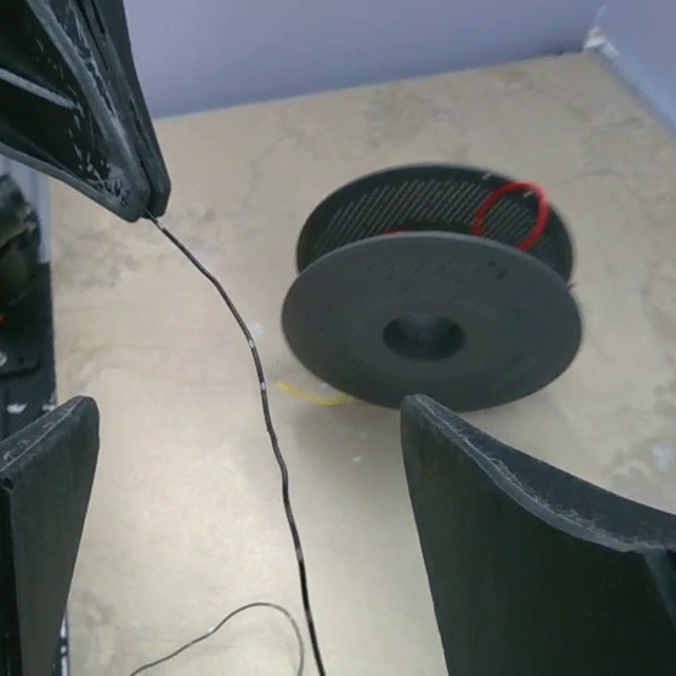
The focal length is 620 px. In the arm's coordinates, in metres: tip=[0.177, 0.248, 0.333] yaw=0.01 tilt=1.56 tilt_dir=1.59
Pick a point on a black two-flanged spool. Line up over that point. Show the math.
Black two-flanged spool: pixel (431, 311)
Where the gripper would land: (275, 667)
Error right in the image ≈ 0.106 m
Error up in the image ≈ 0.183 m
Image right, in the arm's axes = (cos(yaw), sin(yaw)) = (cos(0.01), sin(0.01)) = (1.000, 0.010)
Image up, in the arm's axes = (-sin(yaw), cos(yaw)) = (-0.010, 1.000)
Move = error right × image right + error up × image up = 0.106 × (1.000, 0.010) + 0.183 × (-0.010, 1.000) = (0.104, 0.184) m
New position = tip + move = (0.177, 0.248) + (0.104, 0.184) = (0.281, 0.432) m
Length of the move = √(0.104² + 0.184²) = 0.211 m
Already lined up (within 0.02 m)? 0.211 ≥ 0.02, so no
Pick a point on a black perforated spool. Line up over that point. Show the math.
Black perforated spool: pixel (414, 196)
Where the gripper would land: (275, 667)
Error right in the image ≈ 0.098 m
Error up in the image ≈ 0.246 m
Image right, in the arm's axes = (cos(yaw), sin(yaw)) = (cos(0.01), sin(0.01)) = (1.000, 0.010)
Image up, in the arm's axes = (-sin(yaw), cos(yaw)) = (-0.010, 1.000)
Move = error right × image right + error up × image up = 0.098 × (1.000, 0.010) + 0.246 × (-0.010, 1.000) = (0.096, 0.247) m
New position = tip + move = (0.177, 0.248) + (0.096, 0.247) = (0.273, 0.495) m
Length of the move = √(0.096² + 0.247²) = 0.265 m
Already lined up (within 0.02 m)? 0.265 ≥ 0.02, so no
